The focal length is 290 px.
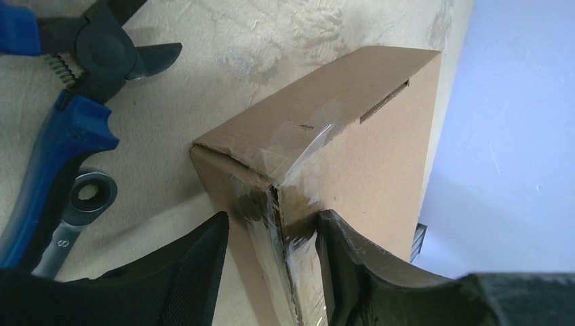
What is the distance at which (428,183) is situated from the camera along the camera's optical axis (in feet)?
2.092

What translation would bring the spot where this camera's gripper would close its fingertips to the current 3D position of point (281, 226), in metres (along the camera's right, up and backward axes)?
(0.004, 0.000, 0.031)

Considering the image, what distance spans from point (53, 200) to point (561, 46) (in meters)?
0.649

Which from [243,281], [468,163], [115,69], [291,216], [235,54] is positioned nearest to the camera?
[115,69]

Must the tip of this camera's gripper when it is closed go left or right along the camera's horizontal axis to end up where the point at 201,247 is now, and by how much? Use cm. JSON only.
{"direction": "left", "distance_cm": 2.3}

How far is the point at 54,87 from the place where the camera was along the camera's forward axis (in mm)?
100

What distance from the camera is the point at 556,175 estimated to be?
497 mm

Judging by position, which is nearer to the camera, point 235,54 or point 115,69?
point 115,69

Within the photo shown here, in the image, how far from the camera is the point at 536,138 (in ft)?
1.645

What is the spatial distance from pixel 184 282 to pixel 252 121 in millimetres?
90

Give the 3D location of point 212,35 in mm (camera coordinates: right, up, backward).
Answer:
(-39, 63, -140)

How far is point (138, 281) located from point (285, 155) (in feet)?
0.232

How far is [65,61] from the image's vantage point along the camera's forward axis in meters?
0.091

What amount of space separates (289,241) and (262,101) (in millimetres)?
89

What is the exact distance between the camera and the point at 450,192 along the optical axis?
24.27 inches

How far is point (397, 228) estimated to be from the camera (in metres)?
0.262

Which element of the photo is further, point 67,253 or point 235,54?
point 235,54

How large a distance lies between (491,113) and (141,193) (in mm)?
601

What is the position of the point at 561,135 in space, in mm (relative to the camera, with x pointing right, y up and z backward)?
(448, 50, -480)

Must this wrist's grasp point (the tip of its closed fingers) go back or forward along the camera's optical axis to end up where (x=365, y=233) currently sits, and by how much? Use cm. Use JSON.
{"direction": "forward", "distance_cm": 5.3}

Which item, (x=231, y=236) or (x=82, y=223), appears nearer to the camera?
(x=82, y=223)

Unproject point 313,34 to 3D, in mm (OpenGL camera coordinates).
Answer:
(14, 88, -195)

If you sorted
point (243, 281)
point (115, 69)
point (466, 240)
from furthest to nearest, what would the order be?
point (466, 240) → point (243, 281) → point (115, 69)

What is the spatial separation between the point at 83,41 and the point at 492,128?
2.060ft

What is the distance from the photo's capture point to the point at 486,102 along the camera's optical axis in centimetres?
53.3

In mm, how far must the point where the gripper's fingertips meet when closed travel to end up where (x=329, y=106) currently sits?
62

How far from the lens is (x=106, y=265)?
13.3 cm
